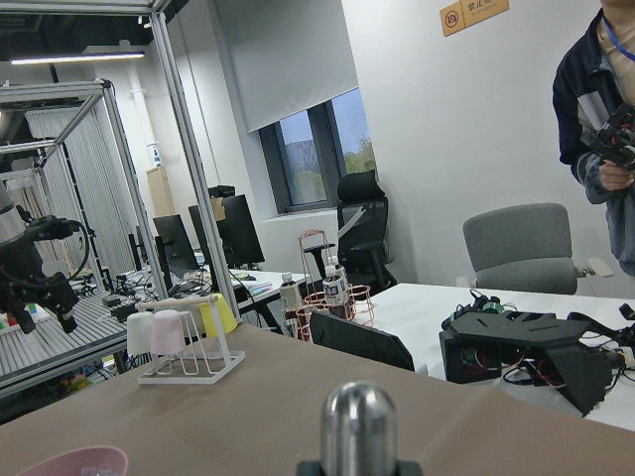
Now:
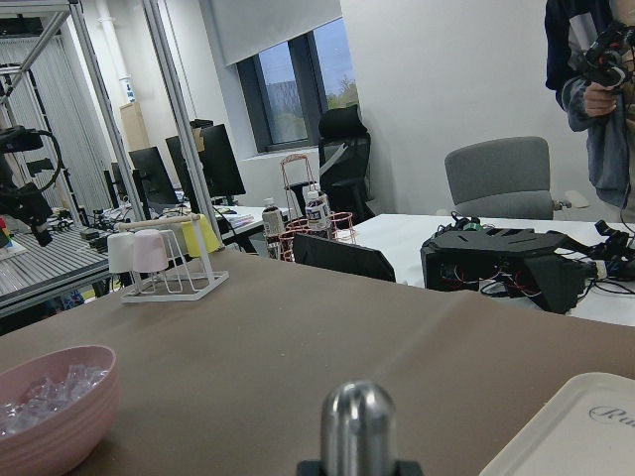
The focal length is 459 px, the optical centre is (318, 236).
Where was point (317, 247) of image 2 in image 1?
[333, 327]
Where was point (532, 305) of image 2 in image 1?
[557, 397]
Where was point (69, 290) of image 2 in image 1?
[89, 360]
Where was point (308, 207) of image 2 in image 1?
[325, 282]
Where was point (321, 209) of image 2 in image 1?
[339, 284]
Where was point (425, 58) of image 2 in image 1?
[440, 125]
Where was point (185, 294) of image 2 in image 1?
[200, 376]
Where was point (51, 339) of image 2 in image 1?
[66, 424]
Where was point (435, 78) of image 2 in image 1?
[450, 145]
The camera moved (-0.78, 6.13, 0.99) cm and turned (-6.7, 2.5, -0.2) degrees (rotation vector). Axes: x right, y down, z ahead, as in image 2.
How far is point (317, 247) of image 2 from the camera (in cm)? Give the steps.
In image 1: (333, 327)
Lens distortion: small
Without the rotation = (333, 327) rotated by (6.7, -2.5, 0.2) degrees = (313, 272)
Disparity in y = 272 − 247 = 25 px
Pixels from centre = 272 − 236 = 36 px
Depth = (focal length × move down − pixels from centre × move ahead) / disparity = (459 × 6.13 − 36 × 0.99) / 25 = (2813.67 − 35.64) / 25 = 2778.03 / 25 = 111.1 cm
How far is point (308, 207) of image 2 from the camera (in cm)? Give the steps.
In image 1: (325, 282)
Lens distortion: small
Without the rotation = (325, 282) rotated by (6.7, -2.5, 0.2) degrees = (305, 228)
Disparity in y = 228 − 207 = 21 px
Pixels from centre = 228 − 236 = -8 px
Depth = (focal length × move down − pixels from centre × move ahead) / disparity = (459 × 6.13 − (-8) × 0.99) / 21 = (2813.67 − (-7.92)) / 21 = 2821.59 / 21 = 134.4 cm
